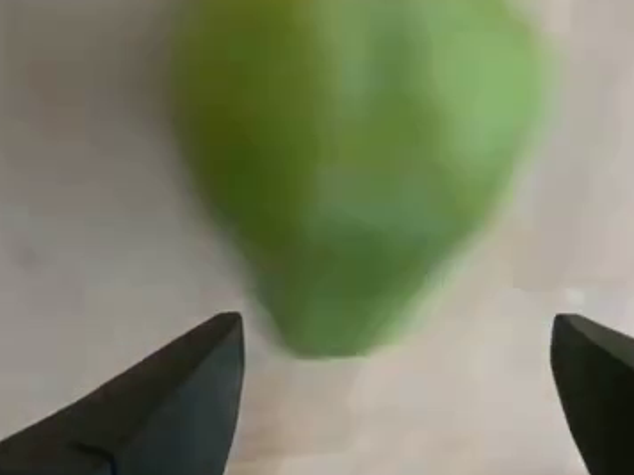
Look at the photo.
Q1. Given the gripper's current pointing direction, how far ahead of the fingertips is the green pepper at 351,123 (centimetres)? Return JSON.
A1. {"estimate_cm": 5.4}

